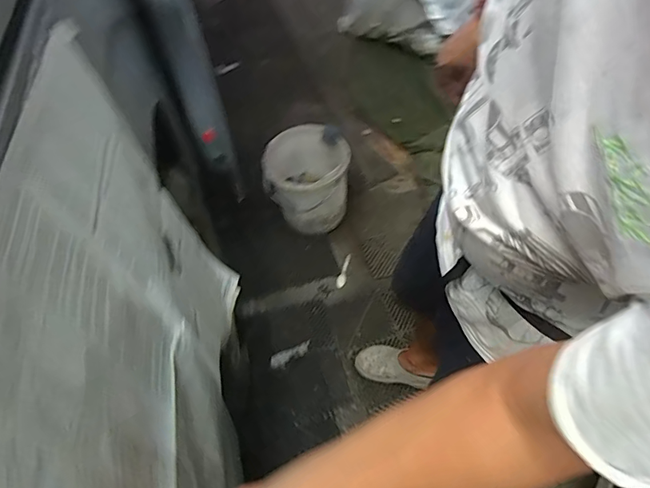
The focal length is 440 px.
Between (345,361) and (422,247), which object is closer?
(422,247)

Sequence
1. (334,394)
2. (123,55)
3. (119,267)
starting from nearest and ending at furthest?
(119,267) < (123,55) < (334,394)

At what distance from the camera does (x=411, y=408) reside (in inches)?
13.83

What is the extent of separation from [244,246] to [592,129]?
155.4cm

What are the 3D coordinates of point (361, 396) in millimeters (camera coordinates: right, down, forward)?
(110, 460, 1296)

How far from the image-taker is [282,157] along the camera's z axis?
1692 millimetres

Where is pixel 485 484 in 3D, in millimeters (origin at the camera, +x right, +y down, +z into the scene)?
(117, 175, 305)

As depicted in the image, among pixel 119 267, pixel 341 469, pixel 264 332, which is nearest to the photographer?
pixel 341 469

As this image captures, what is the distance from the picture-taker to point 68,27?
2.032ft

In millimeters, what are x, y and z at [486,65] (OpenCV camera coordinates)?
(132, -144, 362)

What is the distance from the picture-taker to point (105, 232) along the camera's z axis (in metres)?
0.476

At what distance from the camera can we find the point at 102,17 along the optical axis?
1005 millimetres

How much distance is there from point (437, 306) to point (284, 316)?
2.740 feet

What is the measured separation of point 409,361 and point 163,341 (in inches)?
34.05

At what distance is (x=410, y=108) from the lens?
2168 millimetres

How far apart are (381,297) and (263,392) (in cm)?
51.4

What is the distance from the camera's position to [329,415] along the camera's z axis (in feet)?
4.217

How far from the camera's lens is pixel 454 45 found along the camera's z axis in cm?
65.9

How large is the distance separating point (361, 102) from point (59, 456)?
2127mm

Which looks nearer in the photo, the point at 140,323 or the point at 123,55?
the point at 140,323

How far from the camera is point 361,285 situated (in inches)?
62.45

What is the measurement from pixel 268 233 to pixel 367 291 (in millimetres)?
478

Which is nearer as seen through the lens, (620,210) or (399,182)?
(620,210)
